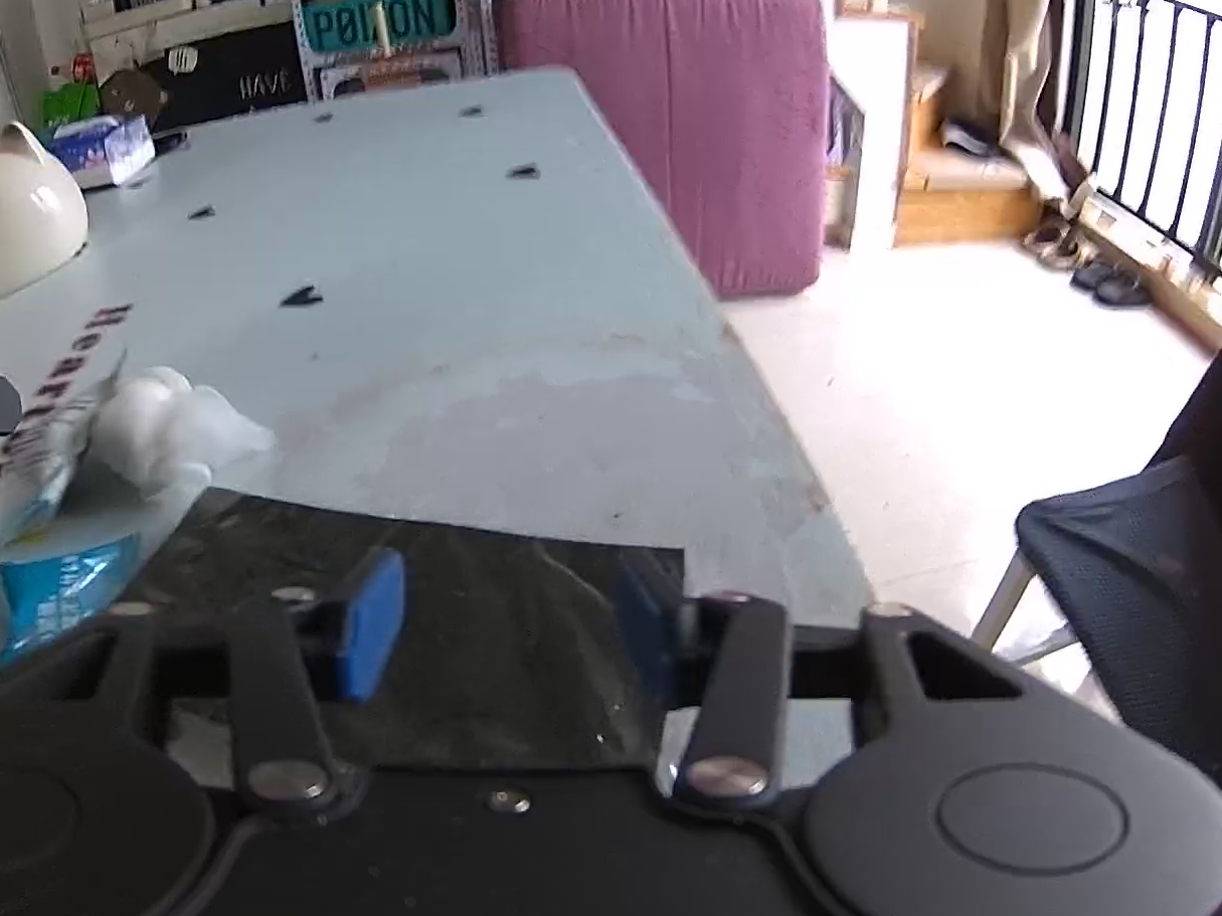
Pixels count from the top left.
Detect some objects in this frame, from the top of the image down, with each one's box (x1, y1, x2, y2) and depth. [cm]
tissue box: [49, 116, 155, 189]; 63.2 cm
black shoe: [939, 117, 999, 159]; 202.8 cm
black shoe: [1070, 258, 1115, 294]; 168.5 cm
black shoe: [1093, 269, 1152, 309]; 160.5 cm
white plastic bag: [91, 367, 275, 495]; 25.4 cm

